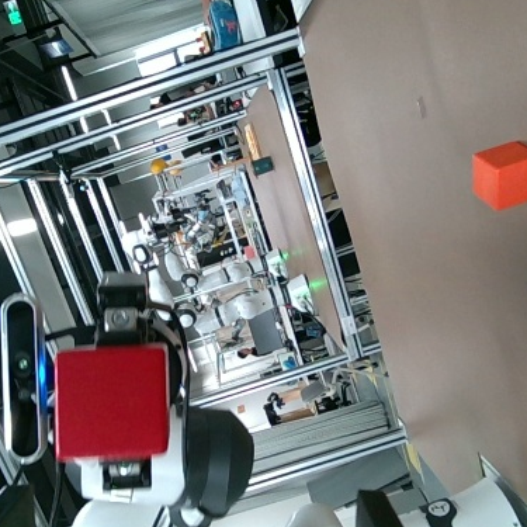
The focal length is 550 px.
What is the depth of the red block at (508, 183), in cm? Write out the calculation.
Real size ≈ 6.7 cm
Endpoints: (508, 144), (508, 207)
Size in pixels = 207 - 144 = 63 px
Distance from the camera = focal length · real size / size in pixels = 550 · 6.7 / 63 = 58.5 cm
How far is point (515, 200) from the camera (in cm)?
57.4
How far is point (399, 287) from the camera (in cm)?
122.3
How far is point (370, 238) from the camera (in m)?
1.340
